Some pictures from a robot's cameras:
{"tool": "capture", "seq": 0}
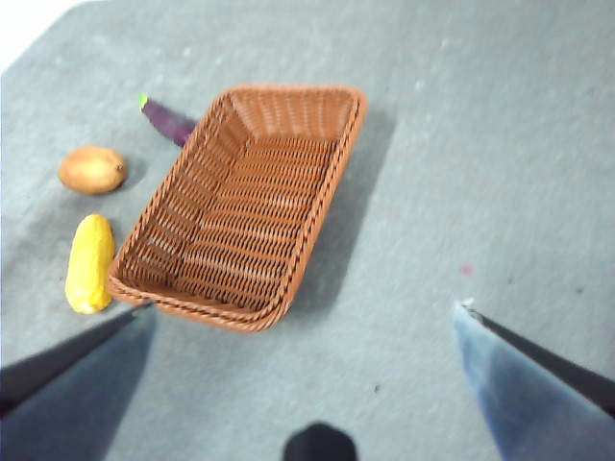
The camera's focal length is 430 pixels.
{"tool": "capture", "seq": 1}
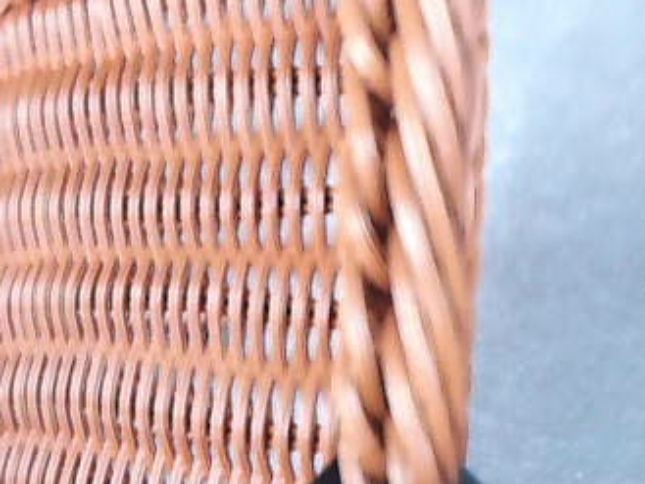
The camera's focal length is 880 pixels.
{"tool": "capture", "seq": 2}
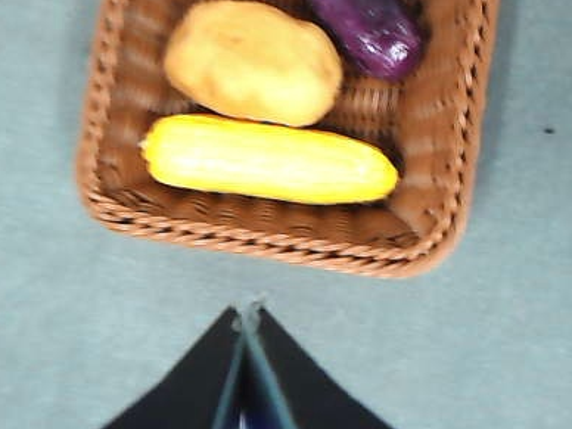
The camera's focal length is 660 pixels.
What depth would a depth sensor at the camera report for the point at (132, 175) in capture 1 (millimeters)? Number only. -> 223
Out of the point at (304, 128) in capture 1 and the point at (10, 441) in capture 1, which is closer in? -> point at (304, 128) in capture 1
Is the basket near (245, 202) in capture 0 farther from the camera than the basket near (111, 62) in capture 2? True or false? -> True
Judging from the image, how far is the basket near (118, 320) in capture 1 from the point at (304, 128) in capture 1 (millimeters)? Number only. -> 66
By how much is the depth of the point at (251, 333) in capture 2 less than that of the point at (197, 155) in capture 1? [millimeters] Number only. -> 98
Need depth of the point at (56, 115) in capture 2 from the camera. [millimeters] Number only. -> 393
